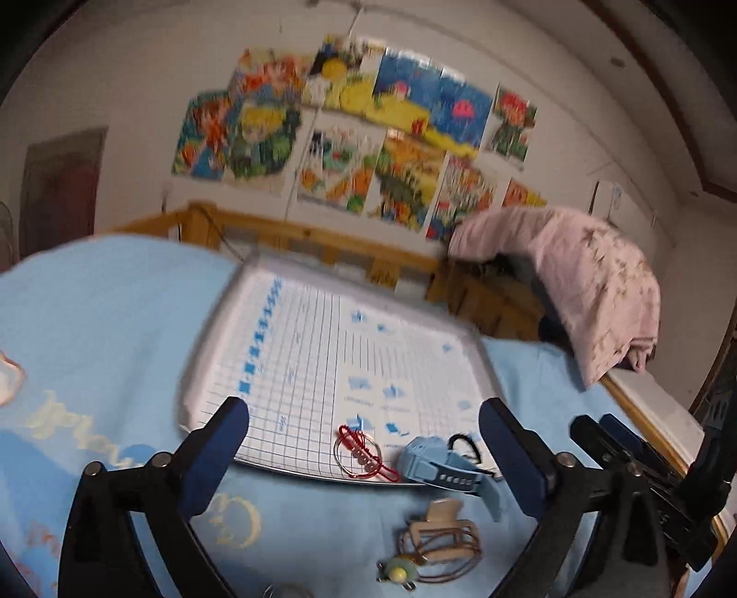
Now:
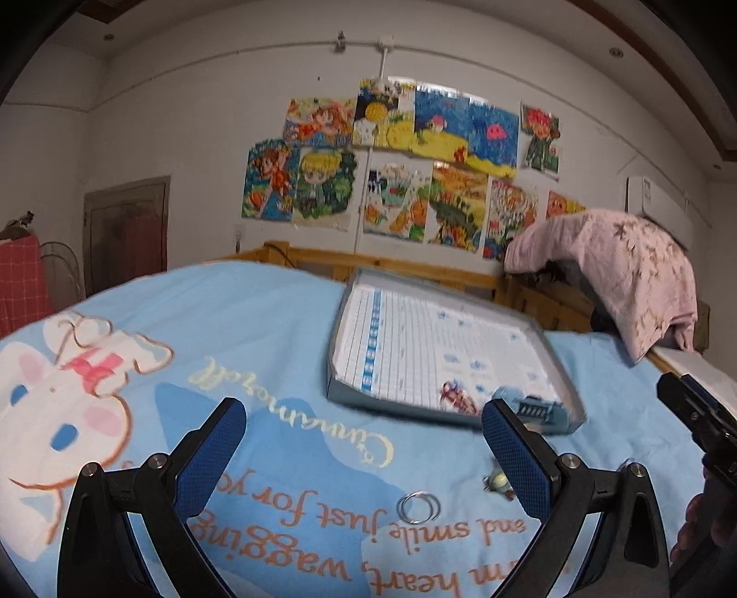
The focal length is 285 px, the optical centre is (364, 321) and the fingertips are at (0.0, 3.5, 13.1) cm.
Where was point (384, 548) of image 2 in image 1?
out of view
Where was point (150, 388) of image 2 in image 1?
out of view
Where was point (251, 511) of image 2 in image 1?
out of view
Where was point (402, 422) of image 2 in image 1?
[278, 483]
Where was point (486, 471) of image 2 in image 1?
[384, 553]
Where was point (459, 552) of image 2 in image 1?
out of view
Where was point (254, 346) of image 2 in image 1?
[99, 368]
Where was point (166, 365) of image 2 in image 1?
[14, 398]
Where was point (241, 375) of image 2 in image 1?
[77, 418]
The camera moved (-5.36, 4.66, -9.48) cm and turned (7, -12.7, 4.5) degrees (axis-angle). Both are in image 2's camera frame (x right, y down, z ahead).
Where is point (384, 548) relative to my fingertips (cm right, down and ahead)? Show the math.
In image 1: out of view, so can't triangulate
Depth by eye ~ 14.4 cm
Right of the camera ~ 1.3 cm
Down from the camera ~ 15.1 cm
From the fingertips = (right, down, depth) - fingertips = (1.3, 15.1, 14.4) - (0.0, 3.5, 13.1) = (1.3, 11.6, 1.3) cm
Between the fingers? no
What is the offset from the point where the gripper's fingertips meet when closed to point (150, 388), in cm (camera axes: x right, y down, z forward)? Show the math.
In image 1: out of view, so can't triangulate
Depth by eye ~ 17.4 cm
Right of the camera ~ -16.9 cm
Down from the camera ~ 5.3 cm
From the fingertips = (right, down, depth) - fingertips = (-16.9, 5.3, 17.4) - (0.0, 3.5, 13.1) = (-16.9, 1.8, 4.3) cm
Between the fingers? no
